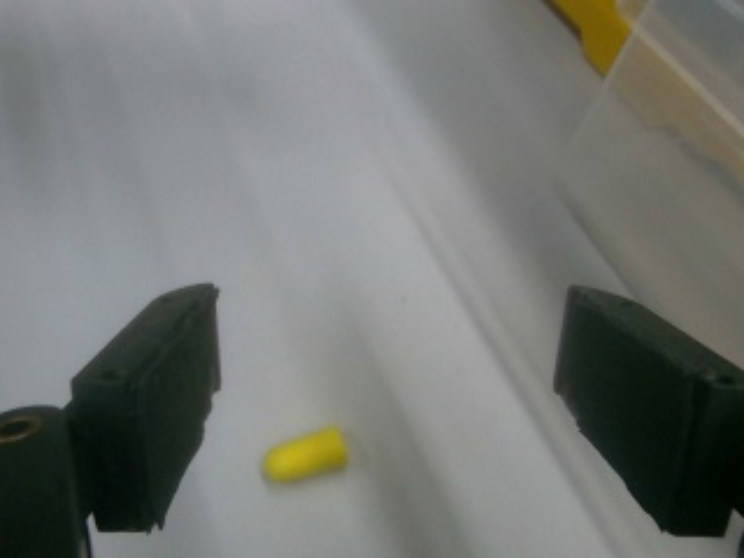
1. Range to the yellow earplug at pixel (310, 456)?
14.6 cm
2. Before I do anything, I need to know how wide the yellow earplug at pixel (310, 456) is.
1.1 cm
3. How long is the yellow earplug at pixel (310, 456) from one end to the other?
2.5 cm
